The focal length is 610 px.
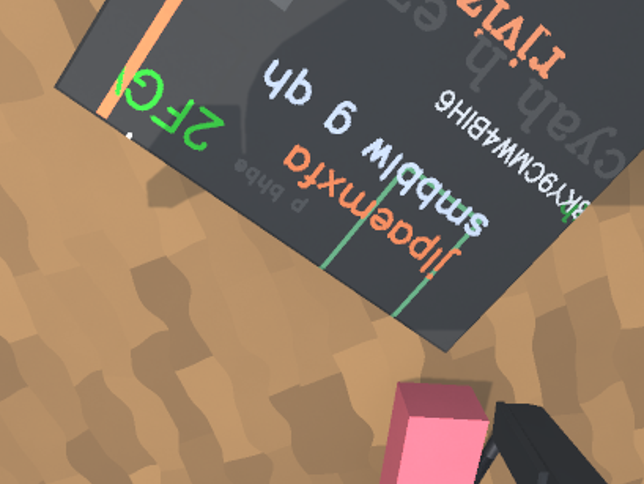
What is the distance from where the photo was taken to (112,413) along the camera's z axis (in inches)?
8.12

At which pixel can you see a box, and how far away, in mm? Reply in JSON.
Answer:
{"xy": [410, 93], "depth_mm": 115}

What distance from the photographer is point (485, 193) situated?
12.4cm

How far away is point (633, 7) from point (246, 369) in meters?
0.149

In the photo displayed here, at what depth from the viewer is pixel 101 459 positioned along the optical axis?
213 mm

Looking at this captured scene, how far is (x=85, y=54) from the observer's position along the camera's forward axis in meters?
0.107

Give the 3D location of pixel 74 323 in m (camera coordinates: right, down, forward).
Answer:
(-0.081, 0.027, 0.192)

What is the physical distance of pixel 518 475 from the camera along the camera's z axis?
0.320 feet

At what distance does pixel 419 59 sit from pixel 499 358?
5.06 inches

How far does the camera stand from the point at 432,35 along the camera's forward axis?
112 millimetres

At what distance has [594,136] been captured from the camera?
0.400 feet

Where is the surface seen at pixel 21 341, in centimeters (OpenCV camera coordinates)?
(-9.9, 3.3, 19.2)

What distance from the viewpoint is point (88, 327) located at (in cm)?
19.3

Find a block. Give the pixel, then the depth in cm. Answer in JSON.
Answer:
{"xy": [432, 448], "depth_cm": 20.0}
